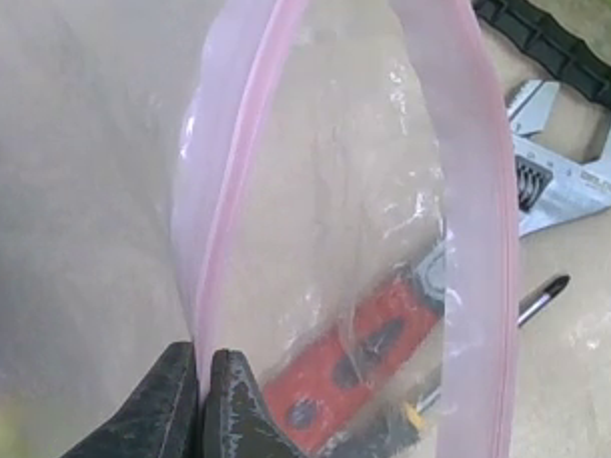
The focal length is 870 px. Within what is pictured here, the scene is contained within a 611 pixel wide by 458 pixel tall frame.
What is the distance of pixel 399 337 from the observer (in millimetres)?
392

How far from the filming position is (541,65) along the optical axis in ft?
1.35

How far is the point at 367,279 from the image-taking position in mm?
398

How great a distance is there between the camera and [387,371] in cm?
39.0

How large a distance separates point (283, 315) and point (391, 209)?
71 mm

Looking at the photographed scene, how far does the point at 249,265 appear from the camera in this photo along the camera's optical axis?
15.36 inches

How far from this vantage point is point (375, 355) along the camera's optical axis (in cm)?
39.0

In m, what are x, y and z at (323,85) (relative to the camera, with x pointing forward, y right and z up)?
(0.408, 0.008, 0.068)

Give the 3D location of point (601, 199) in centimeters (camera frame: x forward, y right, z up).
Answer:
(40.9, 13.6, 1.4)

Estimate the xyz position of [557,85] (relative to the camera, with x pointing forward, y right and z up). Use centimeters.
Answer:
(41.0, 11.7, 6.7)

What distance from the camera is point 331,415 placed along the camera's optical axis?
382mm

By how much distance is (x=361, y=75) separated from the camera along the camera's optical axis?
410mm

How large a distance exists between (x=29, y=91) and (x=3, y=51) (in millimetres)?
21

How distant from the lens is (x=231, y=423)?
10.4 cm

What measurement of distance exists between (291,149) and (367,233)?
0.05 meters
